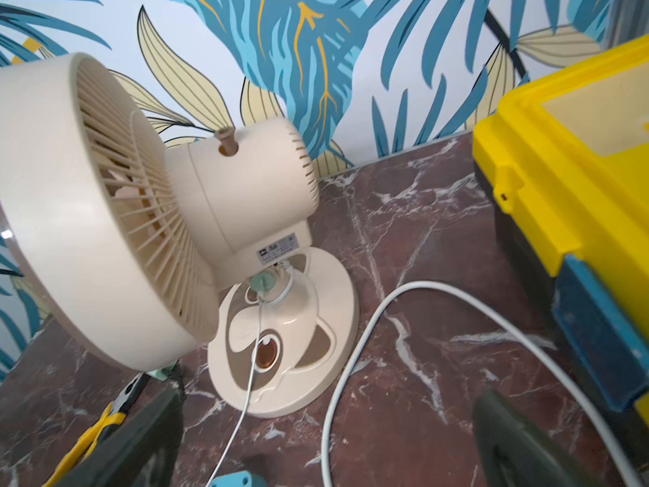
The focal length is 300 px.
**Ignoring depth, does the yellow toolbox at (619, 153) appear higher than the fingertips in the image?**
Yes

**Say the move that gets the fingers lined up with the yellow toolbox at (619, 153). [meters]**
Right by 0.166 m, up by 0.048 m

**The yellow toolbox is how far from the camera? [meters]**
0.173 m

